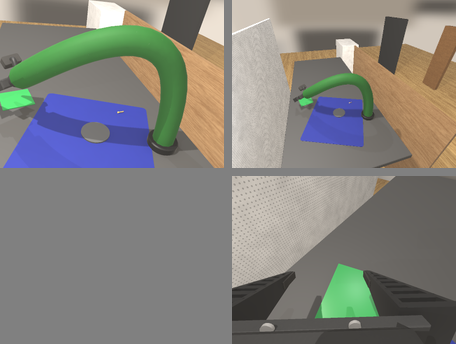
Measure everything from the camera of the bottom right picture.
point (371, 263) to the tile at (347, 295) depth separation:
4 centimetres.
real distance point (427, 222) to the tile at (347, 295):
32 centimetres.
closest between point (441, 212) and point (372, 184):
Point (441, 212).
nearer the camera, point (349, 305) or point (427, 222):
Point (349, 305).
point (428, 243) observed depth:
24 centimetres.
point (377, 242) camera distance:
23 centimetres.
